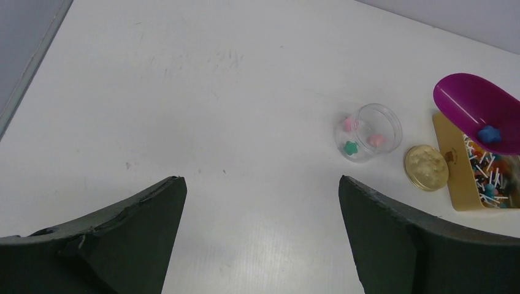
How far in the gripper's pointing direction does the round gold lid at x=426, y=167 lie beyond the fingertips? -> 0.193 m forward.
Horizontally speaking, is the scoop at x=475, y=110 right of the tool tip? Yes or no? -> Yes
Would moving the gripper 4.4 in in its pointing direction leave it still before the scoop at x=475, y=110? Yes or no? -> Yes
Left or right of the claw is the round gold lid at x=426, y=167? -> I'd say right.
